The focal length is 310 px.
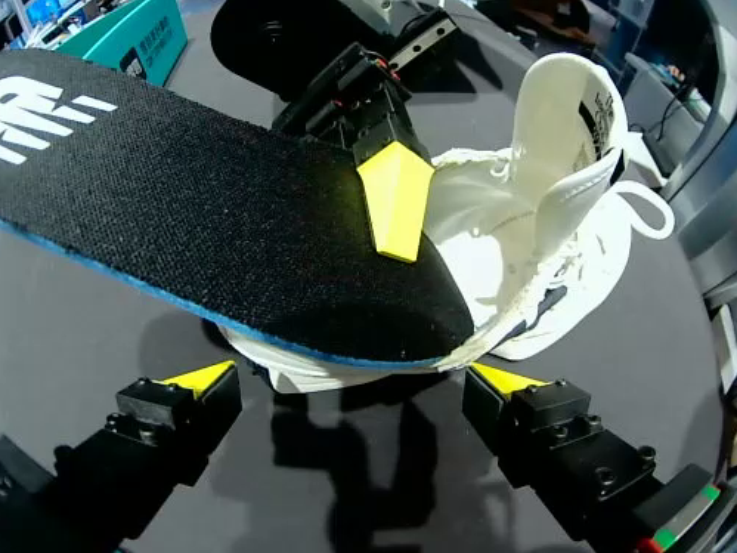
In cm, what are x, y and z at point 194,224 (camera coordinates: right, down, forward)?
(-3.8, -1.1, 6.0)

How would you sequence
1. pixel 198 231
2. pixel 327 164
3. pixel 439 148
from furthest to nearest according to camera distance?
pixel 439 148, pixel 327 164, pixel 198 231

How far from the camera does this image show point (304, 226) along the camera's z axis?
0.278 feet

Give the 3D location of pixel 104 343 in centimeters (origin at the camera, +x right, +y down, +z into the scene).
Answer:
(-21.8, 6.0, 18.6)

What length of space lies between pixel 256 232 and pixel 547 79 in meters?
0.12

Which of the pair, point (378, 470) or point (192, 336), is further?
point (192, 336)

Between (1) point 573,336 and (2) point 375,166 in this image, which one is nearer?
(2) point 375,166

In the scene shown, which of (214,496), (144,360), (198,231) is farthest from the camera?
(144,360)

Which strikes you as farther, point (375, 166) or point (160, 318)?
point (160, 318)

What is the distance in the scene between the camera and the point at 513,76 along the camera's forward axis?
1.112 ft

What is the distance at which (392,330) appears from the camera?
91mm

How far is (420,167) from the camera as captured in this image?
11.1 centimetres

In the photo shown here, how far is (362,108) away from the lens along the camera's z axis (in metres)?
0.13

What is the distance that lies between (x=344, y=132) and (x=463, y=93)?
0.852 feet

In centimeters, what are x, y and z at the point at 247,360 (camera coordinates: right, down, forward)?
(-7.8, 5.5, 18.7)

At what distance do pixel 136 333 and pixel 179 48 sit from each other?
1.649ft

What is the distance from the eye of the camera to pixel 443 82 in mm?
319

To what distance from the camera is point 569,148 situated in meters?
0.10

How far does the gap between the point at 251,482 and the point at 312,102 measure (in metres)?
0.23

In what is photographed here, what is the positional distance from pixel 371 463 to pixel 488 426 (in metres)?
0.11

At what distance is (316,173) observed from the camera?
97mm

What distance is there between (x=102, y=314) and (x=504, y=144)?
0.41 meters

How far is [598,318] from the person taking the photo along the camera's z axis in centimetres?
20.2
